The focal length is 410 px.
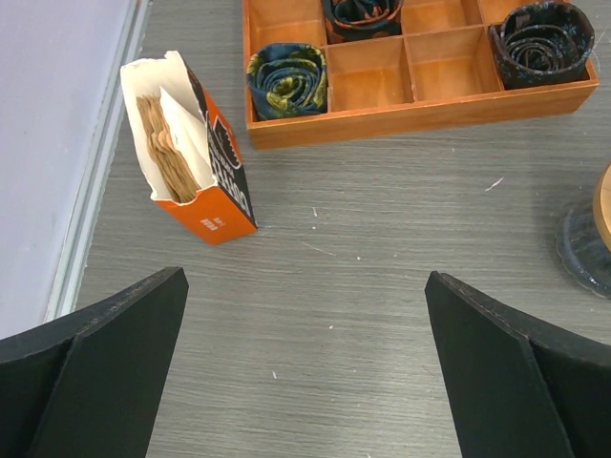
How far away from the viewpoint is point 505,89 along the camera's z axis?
402 millimetres

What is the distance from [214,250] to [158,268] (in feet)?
0.20

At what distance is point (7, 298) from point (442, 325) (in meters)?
0.46

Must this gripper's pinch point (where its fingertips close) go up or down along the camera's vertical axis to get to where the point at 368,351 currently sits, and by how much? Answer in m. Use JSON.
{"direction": "down", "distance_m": 0.096}

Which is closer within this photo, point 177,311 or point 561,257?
point 177,311

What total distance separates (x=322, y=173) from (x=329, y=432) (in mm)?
255

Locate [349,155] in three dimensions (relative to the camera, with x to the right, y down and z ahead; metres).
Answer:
(0.048, -0.080, 0.448)

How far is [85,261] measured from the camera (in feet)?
1.46

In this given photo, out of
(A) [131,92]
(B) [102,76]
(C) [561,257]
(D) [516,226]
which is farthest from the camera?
(B) [102,76]

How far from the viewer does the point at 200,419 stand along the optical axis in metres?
0.38

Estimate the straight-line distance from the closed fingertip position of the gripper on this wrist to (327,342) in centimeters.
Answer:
25.9

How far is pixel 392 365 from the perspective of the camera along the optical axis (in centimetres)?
37.8

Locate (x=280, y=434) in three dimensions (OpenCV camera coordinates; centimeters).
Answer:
(-2.3, 18.7, 37.2)

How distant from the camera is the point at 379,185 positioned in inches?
17.07

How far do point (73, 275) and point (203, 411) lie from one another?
8.10 inches

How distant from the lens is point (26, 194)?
17.49 inches

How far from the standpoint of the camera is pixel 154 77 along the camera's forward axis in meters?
0.36

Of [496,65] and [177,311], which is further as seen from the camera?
[496,65]

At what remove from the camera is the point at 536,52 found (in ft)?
1.34

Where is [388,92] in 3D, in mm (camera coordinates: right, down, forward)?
(93, -154, 462)

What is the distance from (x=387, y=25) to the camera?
0.43 metres

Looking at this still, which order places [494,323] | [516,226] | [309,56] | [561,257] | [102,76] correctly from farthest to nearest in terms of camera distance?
[102,76] > [309,56] > [516,226] > [561,257] > [494,323]

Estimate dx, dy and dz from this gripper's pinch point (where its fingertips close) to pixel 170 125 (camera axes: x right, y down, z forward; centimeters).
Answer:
(-11.4, -10.7, 20.3)

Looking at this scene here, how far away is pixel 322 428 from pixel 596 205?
0.29m

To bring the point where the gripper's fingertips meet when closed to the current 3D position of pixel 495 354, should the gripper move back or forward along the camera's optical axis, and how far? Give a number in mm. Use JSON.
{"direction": "back", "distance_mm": 56}

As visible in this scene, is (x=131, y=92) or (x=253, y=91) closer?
(x=131, y=92)

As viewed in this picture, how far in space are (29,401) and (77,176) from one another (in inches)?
20.36
